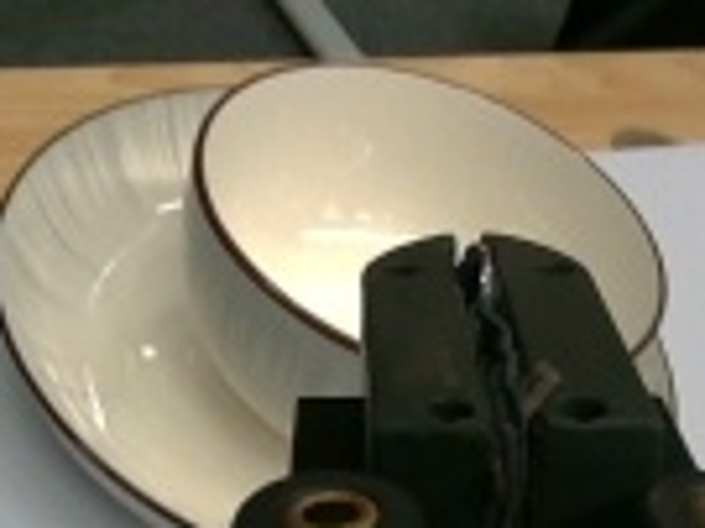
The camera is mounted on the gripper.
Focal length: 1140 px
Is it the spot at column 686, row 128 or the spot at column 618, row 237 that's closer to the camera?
It looks like the spot at column 618, row 237 is nearer.

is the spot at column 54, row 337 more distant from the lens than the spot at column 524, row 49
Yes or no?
no

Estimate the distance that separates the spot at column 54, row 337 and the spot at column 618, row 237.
About 14.0 cm.

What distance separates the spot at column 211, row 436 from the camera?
Approximately 27.6 cm.

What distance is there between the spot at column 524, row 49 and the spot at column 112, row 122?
Estimated: 167.0 cm.

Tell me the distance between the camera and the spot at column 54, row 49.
148.9 cm or so.

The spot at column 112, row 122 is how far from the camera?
Looks like 31.9 cm.

